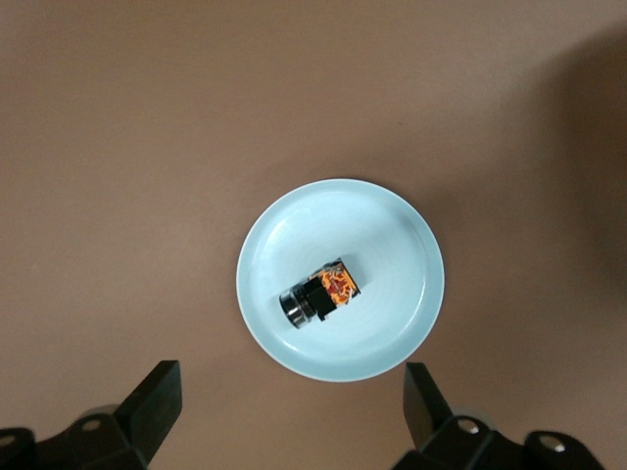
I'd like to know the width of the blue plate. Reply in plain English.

Best guess: 0.186 metres.

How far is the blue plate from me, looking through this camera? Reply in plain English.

It's 0.342 metres away.

